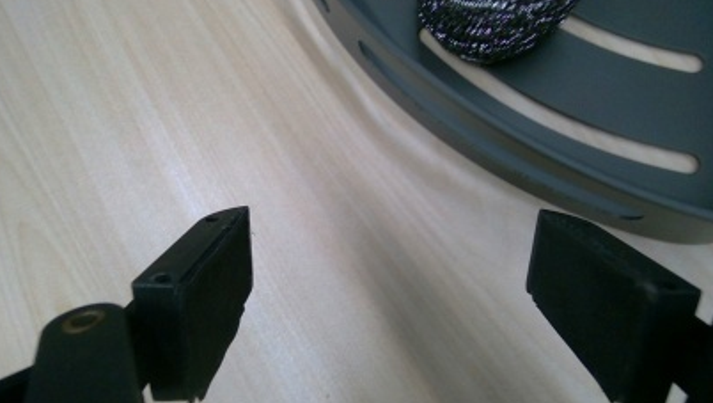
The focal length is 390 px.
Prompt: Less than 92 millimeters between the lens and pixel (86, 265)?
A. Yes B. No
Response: B

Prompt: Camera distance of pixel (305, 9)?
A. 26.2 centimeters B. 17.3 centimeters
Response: B

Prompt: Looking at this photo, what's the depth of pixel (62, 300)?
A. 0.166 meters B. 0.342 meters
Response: A

